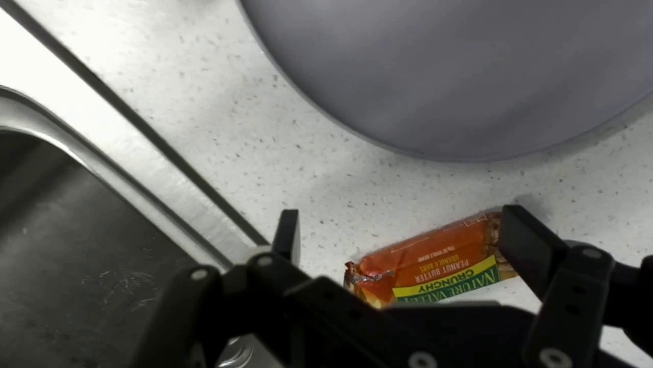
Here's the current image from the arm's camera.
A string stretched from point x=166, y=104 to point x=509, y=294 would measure 268 millimetres.
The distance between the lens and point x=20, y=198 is 260 millimetres.
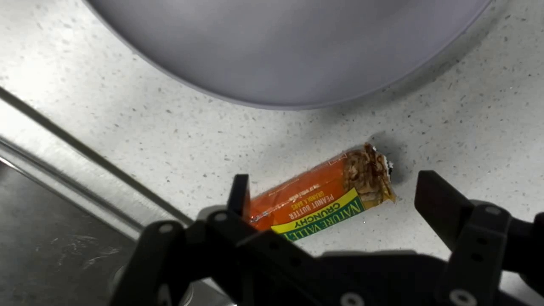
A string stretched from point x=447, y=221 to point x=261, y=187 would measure 138 millimetres.
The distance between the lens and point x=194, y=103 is 208 millimetres.
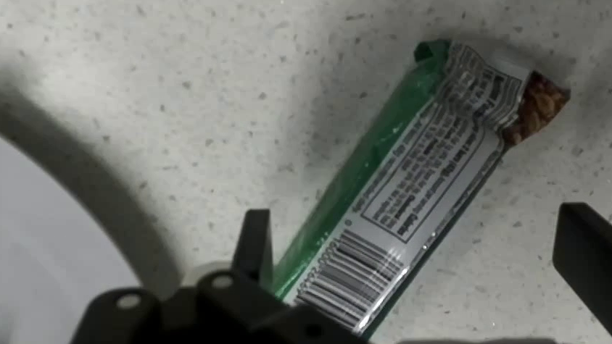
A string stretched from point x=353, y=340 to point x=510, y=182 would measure 134 millimetres.
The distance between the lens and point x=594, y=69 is 188 millimetres.
